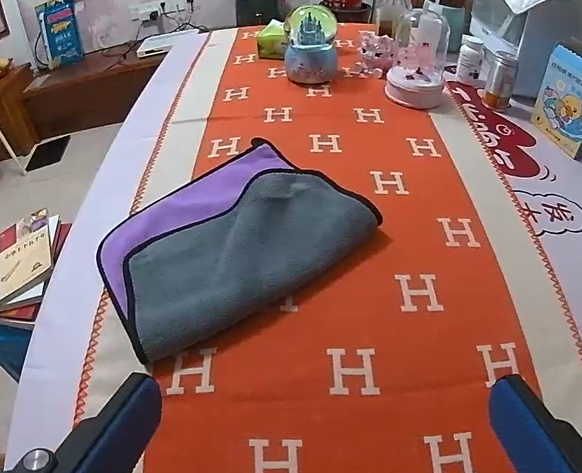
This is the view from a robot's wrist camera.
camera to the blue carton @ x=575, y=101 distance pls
50.9 centimeters
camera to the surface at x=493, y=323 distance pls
36.0 centimeters
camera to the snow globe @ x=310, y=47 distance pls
65.9 centimeters
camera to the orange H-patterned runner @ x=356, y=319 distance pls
37.6 centimeters
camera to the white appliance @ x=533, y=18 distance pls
54.1 centimeters
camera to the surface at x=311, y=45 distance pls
66.1 centimeters
